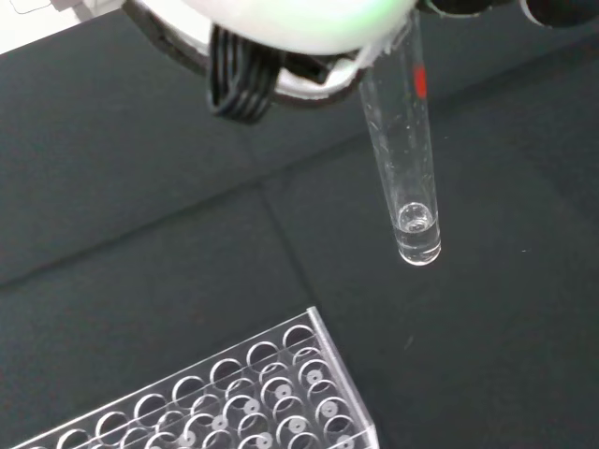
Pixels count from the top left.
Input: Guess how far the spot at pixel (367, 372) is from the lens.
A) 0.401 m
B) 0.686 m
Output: A
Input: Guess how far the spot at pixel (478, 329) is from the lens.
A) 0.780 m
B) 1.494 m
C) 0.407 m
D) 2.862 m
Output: C
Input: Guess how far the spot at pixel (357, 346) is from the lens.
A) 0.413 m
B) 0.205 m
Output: A
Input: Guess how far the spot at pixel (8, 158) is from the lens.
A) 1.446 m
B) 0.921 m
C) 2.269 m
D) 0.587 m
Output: D
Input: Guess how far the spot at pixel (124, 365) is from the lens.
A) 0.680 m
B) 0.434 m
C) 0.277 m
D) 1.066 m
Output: B
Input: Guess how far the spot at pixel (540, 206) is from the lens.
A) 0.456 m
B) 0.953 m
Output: A
